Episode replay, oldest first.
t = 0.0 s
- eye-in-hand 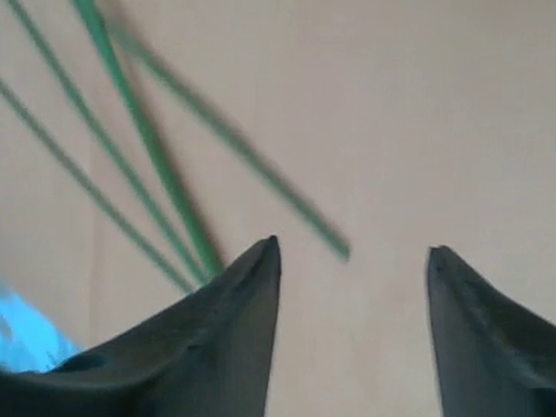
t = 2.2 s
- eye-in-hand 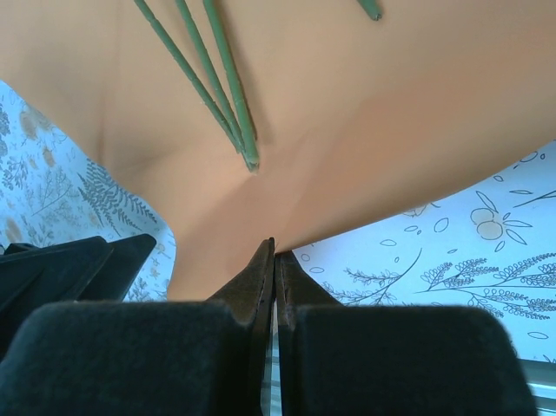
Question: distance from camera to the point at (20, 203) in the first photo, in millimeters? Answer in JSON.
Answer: {"answer_mm": 442}

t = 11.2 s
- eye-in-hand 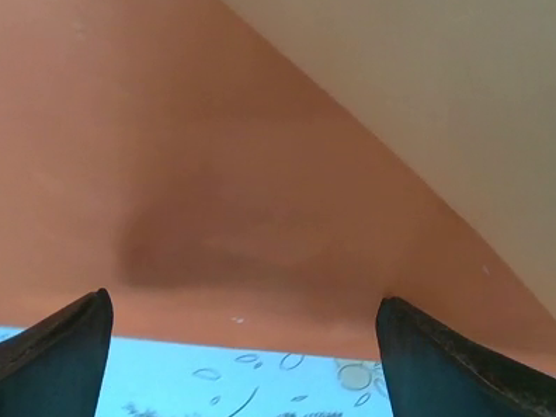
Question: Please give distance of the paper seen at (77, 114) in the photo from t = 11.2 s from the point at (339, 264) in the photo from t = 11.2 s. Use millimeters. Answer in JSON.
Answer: {"answer_mm": 90}

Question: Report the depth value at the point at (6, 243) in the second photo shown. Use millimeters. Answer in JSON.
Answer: {"answer_mm": 566}

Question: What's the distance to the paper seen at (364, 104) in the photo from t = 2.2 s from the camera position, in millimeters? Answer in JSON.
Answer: {"answer_mm": 168}

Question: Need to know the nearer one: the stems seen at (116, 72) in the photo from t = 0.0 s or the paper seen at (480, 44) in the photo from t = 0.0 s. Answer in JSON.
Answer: {"answer": "paper"}

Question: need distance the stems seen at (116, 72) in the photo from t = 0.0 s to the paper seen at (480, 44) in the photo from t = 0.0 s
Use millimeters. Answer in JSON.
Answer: {"answer_mm": 195}

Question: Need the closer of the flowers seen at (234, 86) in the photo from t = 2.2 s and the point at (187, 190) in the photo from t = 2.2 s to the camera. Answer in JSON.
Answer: {"answer": "flowers seen at (234, 86) in the photo from t = 2.2 s"}

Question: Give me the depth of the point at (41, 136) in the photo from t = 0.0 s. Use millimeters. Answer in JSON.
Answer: {"answer_mm": 392}

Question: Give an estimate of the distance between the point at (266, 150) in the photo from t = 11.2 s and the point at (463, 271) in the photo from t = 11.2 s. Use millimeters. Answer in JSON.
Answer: {"answer_mm": 68}

